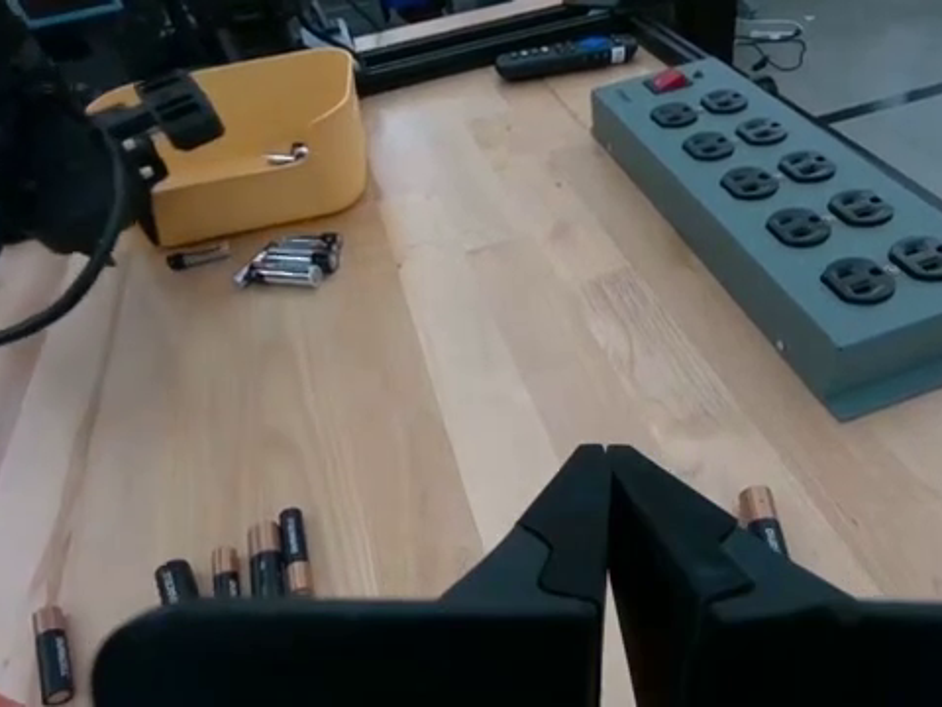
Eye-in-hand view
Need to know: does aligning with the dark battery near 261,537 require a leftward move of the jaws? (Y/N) Y
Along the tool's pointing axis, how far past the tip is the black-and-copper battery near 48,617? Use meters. 0.119m.
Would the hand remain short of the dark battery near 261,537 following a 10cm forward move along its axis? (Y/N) Y
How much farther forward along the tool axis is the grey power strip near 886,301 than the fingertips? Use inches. 7.5in in the pointing direction.
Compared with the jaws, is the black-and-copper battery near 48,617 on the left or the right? Pretty sure it's left.
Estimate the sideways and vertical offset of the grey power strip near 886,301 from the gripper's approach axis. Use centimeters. The gripper should go 14.7cm right and 2.4cm down.
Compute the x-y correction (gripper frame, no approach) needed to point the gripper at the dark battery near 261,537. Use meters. It's 0.141m left and 0.123m down.
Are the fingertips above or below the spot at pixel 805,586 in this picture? In the picture, the fingertips are above the spot at pixel 805,586.
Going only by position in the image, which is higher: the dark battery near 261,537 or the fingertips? The fingertips are higher in the image.
